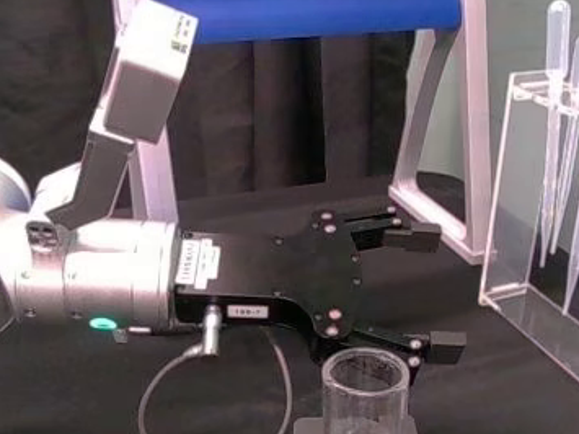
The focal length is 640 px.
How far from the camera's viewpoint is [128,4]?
46.6 cm

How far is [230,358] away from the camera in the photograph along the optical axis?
0.477 m

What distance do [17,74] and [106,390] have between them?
86.8 cm

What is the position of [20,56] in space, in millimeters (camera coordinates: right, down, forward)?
(-470, -282, 1136)

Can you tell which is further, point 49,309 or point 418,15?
point 418,15

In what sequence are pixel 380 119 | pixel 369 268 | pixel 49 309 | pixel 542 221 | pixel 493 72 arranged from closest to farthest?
pixel 49 309, pixel 542 221, pixel 369 268, pixel 380 119, pixel 493 72

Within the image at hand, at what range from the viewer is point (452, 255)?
0.607 m

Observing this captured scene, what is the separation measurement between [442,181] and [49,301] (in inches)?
21.04

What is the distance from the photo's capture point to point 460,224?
64.0 cm

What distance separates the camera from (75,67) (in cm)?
115.5

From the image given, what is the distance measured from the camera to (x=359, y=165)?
92.1 cm

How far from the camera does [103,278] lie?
0.330 m

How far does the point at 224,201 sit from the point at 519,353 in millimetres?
377

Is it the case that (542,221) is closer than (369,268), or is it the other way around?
(542,221)

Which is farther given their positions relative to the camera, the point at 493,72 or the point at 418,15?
the point at 493,72

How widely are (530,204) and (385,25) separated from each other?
188 millimetres

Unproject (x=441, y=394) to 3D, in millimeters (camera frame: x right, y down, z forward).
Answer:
(104, 121, 435)

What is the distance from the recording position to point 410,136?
2.220 feet

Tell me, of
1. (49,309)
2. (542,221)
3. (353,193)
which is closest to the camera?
(49,309)

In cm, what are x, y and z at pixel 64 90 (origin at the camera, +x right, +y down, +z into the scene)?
(-40.4, -22.8, 116.7)

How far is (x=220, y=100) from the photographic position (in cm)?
106.5

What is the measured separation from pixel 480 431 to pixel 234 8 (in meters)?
0.345

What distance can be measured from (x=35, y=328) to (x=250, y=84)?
0.623 meters
